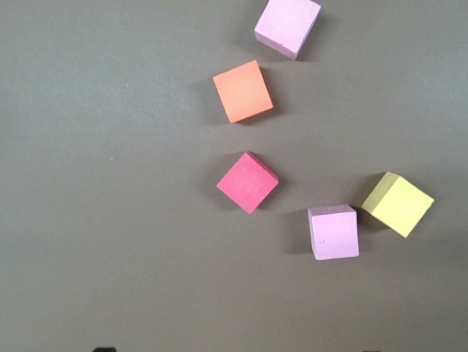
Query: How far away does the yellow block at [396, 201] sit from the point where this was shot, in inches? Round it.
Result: 22 in.
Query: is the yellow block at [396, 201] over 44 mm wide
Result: Yes.
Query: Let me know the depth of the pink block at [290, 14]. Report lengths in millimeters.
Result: 508 mm.
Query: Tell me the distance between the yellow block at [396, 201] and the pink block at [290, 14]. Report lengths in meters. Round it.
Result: 0.28 m.
